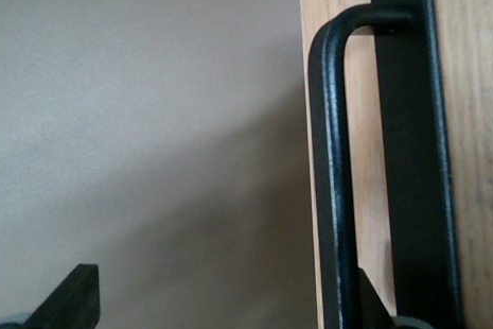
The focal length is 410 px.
**Give the end-effector-frame move to the bar at (329, 178), all three parts. Answer in inches.**
1.4 in right, 1.7 in up and 1.7 in back

